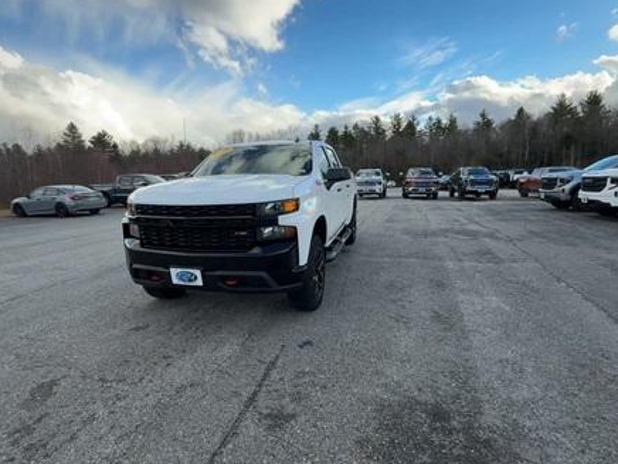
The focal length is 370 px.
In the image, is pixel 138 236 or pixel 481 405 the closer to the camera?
pixel 481 405

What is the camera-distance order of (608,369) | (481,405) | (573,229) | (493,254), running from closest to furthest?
(481,405), (608,369), (493,254), (573,229)

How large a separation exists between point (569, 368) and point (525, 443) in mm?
1114

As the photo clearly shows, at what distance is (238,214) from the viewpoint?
3.29 meters

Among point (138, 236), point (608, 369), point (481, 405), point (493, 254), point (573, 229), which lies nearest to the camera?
point (481, 405)

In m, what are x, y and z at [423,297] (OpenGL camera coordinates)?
(1.34, -0.77, -4.51)

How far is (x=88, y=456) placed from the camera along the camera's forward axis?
6.44ft

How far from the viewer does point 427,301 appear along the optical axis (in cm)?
436

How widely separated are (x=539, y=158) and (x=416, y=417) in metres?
71.9

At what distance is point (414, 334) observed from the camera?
3483mm

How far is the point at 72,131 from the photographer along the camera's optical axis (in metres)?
64.2

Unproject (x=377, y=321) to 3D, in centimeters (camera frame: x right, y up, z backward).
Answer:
(67, -89, -378)

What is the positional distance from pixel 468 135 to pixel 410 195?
57.5 m

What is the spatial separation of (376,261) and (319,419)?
166 inches

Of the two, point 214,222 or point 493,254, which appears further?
point 493,254

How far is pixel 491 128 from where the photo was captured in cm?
7230

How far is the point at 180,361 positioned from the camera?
2972mm

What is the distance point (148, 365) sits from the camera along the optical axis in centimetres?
291

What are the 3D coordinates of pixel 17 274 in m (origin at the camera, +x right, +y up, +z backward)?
(-4.75, -0.69, -5.85)

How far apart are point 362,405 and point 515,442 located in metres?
0.85

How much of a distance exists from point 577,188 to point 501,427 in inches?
531

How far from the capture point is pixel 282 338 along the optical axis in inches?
133

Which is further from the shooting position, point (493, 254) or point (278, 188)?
point (493, 254)
